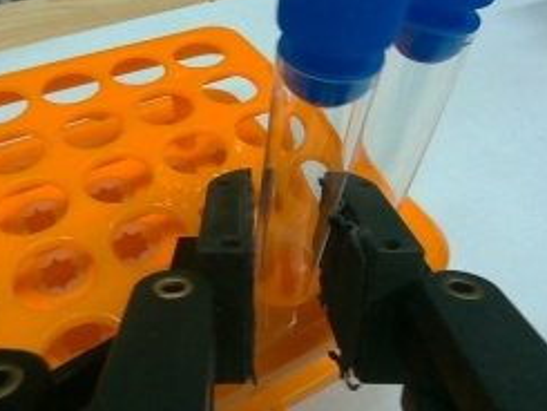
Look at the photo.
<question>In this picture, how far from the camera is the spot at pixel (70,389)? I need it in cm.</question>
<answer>~6.4 cm</answer>
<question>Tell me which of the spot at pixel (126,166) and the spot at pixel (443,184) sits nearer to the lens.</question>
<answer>The spot at pixel (126,166)</answer>
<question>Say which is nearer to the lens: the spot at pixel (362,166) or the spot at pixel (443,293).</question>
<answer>The spot at pixel (443,293)</answer>
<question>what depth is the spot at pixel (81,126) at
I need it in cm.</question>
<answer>~13.9 cm</answer>
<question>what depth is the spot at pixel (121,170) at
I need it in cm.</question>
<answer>~12.8 cm</answer>
